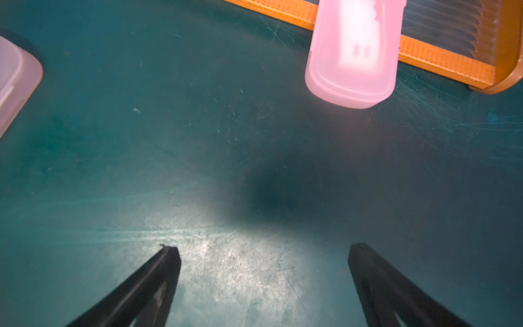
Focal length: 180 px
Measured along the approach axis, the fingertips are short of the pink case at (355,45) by 124 mm.
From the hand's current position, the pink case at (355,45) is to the right.
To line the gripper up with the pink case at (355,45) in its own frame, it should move 82 mm to the right and 99 mm up.
